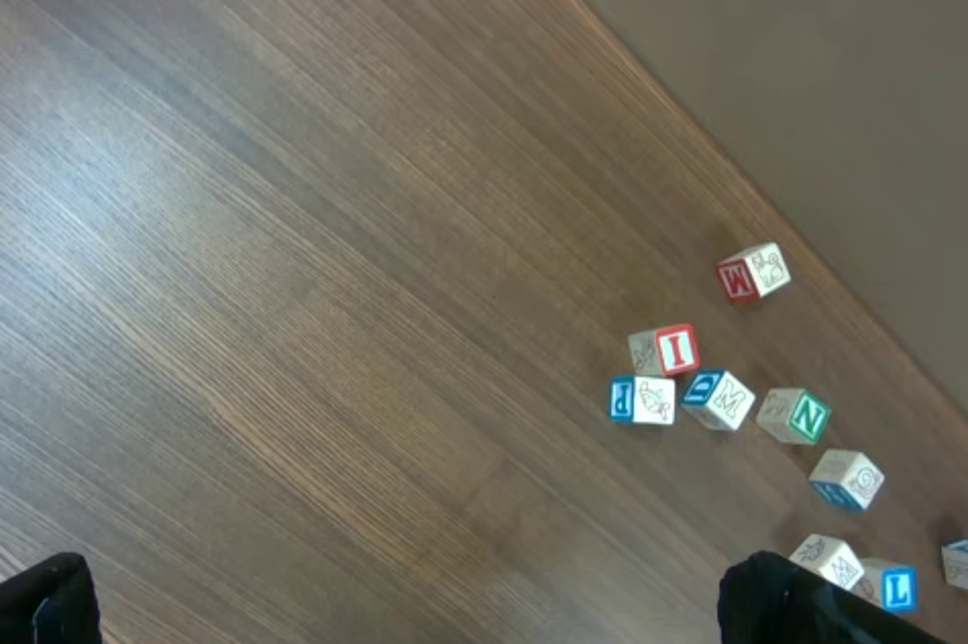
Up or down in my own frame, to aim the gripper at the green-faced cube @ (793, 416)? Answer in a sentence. In the gripper frame, the vertical direction toward the green-faced cube @ (793, 416) is down.
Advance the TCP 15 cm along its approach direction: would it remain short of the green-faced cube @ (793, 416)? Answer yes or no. Yes.
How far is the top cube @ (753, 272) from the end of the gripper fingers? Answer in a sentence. The Euclidean distance from the gripper fingertips to the top cube @ (753, 272) is 44.0 cm.
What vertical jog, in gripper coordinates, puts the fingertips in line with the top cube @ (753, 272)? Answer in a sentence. The up/down offset of the top cube @ (753, 272) from the tool axis, in the end effector's frame, is 7.8 cm down.
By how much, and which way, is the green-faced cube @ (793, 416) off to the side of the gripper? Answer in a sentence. The left/right displacement of the green-faced cube @ (793, 416) relative to the tool tip is 25.9 cm right.
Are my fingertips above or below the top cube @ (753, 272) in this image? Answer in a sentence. The fingertips appear below the top cube @ (753, 272) in the image.
